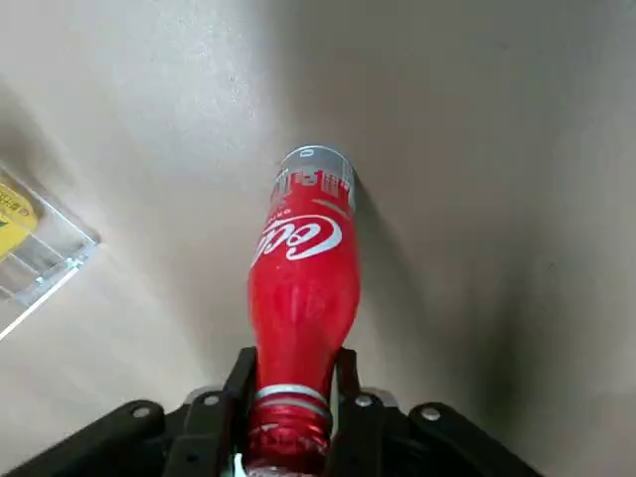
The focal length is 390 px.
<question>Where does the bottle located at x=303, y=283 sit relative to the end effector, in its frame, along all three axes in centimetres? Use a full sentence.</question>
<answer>Measured from the fingertips in the gripper frame, the bottle located at x=303, y=283 lies 0.2 cm right, 3.5 cm up and 0.0 cm forward.</answer>
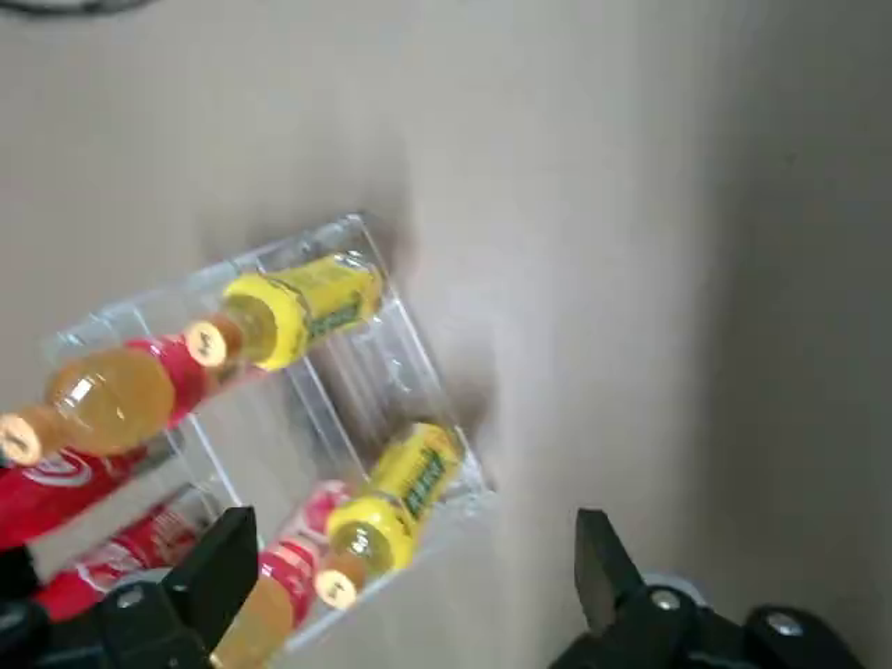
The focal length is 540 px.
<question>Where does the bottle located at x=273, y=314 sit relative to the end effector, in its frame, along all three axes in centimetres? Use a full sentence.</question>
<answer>Measured from the fingertips in the gripper frame, the bottle located at x=273, y=314 lies 11.4 cm left, 4.3 cm up and 21.5 cm forward.</answer>
